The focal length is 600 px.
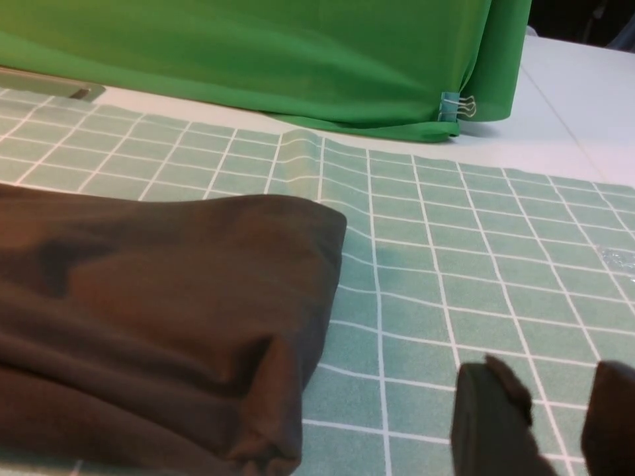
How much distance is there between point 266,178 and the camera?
0.516 m

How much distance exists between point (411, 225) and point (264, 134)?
0.188 meters

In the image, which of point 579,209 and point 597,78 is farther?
point 597,78

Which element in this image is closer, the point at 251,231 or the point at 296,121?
the point at 251,231

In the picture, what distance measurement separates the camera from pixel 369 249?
0.449 m

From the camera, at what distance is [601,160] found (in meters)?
0.661

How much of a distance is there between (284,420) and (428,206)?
0.918ft

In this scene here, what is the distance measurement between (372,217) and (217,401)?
23.8 cm

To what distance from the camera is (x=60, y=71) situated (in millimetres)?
634

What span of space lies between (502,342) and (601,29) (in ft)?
3.725

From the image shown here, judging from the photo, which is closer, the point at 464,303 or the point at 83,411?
the point at 83,411

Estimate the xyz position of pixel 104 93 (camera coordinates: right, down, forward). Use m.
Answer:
(-0.221, -0.150, 0.624)

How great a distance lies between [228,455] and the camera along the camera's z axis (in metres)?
0.274

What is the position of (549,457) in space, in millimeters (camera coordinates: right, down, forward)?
(121, 115, 314)

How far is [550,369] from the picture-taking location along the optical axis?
368 mm

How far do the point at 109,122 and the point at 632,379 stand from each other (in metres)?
0.539

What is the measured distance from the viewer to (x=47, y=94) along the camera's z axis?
60.1 centimetres

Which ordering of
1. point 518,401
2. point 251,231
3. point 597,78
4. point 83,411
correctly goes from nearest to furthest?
1. point 518,401
2. point 83,411
3. point 251,231
4. point 597,78

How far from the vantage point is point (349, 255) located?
0.440 m

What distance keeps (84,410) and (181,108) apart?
0.403 metres

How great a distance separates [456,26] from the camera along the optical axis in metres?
0.590

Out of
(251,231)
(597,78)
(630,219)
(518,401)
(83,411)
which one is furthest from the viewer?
(597,78)

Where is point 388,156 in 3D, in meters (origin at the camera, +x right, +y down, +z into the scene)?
(0.070, -0.081, 0.593)
